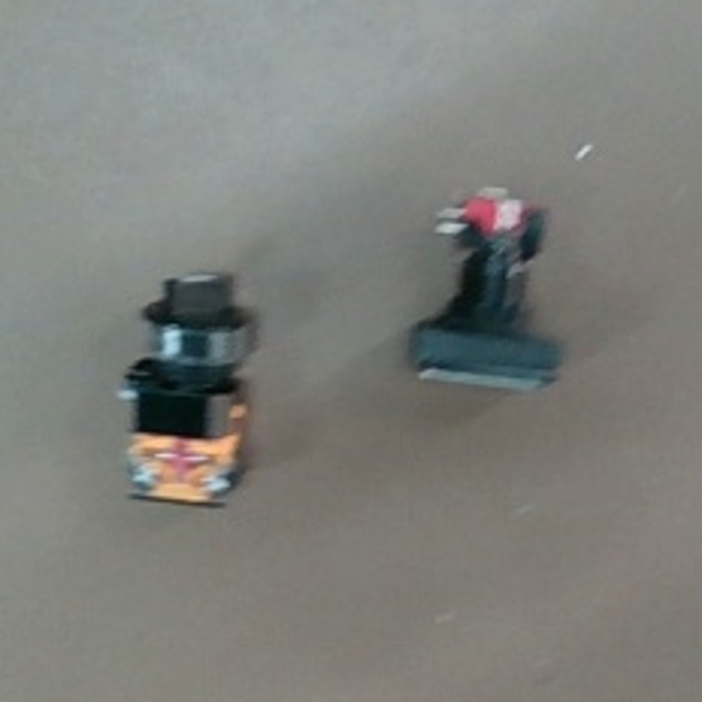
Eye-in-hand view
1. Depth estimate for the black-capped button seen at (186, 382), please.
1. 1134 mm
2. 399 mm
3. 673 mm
2
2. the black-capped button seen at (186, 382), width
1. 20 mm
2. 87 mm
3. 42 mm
3
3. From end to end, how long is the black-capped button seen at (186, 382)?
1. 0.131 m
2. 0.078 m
2
